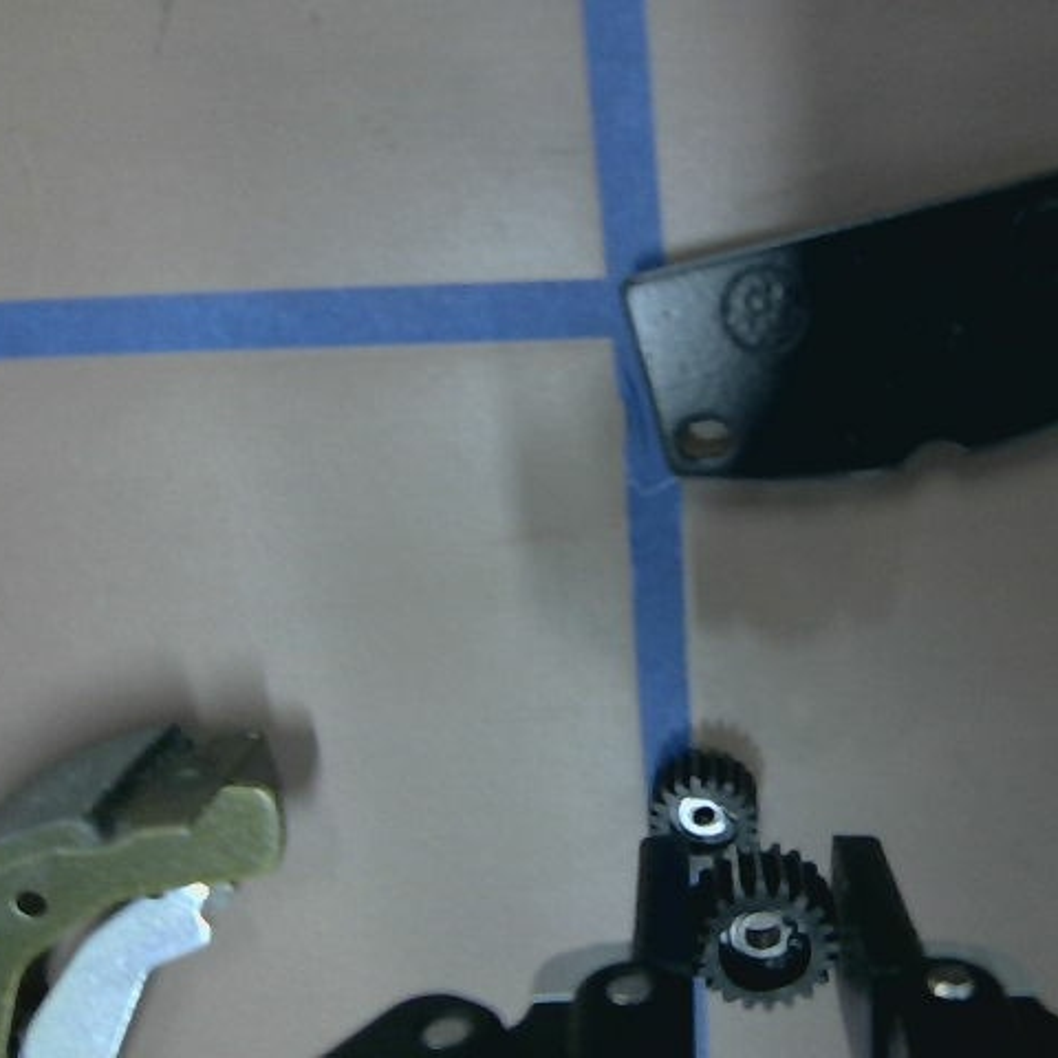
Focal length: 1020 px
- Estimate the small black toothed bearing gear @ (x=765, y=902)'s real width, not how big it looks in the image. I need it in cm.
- My estimate is 1.7 cm.
